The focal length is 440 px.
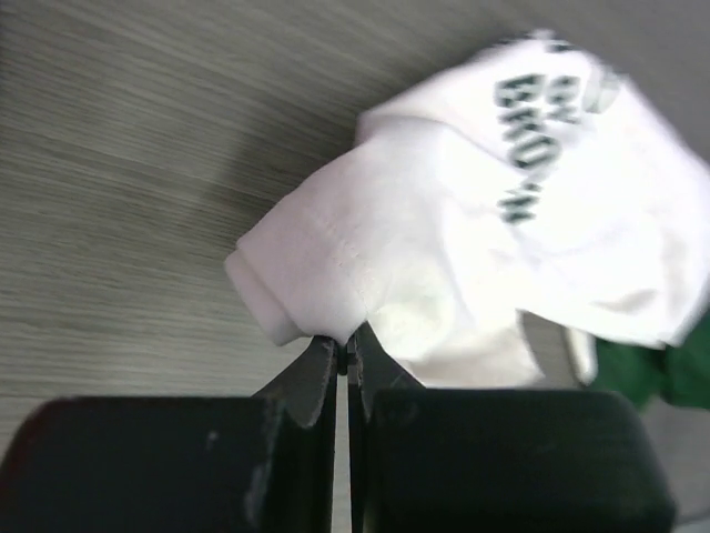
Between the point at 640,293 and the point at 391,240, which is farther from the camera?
the point at 640,293

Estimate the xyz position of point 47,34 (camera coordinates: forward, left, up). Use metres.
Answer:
(0.151, 0.108, 0.082)

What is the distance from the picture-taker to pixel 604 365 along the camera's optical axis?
0.36 metres

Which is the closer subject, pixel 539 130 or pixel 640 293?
pixel 539 130

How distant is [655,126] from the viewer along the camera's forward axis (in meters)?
0.28

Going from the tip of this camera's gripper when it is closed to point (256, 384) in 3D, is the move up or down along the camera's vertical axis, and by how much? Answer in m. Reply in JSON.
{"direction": "down", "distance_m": 0.040}

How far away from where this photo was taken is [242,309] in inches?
8.13

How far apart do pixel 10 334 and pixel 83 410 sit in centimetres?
17.1

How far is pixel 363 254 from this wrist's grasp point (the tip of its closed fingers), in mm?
24

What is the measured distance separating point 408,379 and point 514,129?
183 millimetres

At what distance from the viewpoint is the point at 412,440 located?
0.105ft

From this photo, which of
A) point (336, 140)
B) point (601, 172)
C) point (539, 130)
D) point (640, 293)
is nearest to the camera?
point (336, 140)

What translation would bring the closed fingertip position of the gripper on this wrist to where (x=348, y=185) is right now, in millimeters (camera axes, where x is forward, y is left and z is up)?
(11, -1, 49)

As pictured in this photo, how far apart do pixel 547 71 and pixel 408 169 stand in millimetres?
116

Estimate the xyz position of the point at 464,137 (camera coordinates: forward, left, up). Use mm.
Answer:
(210, -52, 64)

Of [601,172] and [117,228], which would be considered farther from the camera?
[601,172]

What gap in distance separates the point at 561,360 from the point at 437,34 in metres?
0.26

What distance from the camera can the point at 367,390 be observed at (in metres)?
0.08

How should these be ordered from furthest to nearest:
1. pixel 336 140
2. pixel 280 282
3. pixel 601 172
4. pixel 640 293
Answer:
1. pixel 640 293
2. pixel 601 172
3. pixel 336 140
4. pixel 280 282

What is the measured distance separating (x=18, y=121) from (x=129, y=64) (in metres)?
0.04

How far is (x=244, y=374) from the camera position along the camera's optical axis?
0.21 meters

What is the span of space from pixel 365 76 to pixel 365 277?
0.12 meters

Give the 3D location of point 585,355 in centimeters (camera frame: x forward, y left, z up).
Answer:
(34.6, -18.3, -7.0)

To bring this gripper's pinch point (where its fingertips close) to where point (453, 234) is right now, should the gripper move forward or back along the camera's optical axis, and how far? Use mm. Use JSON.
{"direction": "forward", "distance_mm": 48}

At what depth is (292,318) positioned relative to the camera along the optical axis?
0.463ft

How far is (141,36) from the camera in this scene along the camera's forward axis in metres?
0.17

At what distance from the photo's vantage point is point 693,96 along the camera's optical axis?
1.202 feet
